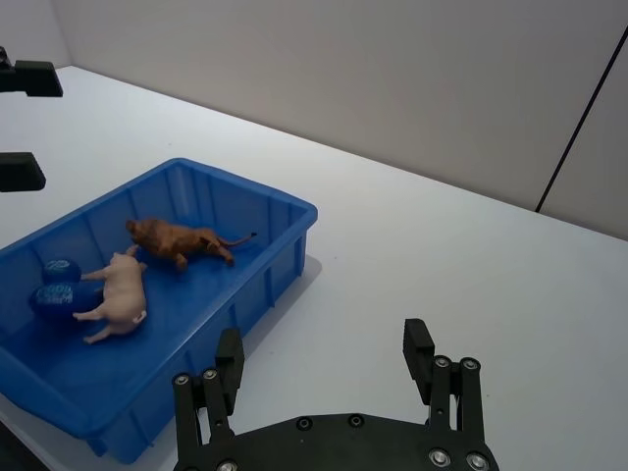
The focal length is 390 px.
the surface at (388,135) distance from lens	55.1 centimetres
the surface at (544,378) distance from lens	30.5 centimetres
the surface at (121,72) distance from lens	77.2 centimetres
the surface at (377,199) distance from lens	49.3 centimetres
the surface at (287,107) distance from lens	61.3 centimetres
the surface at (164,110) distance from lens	67.7 centimetres
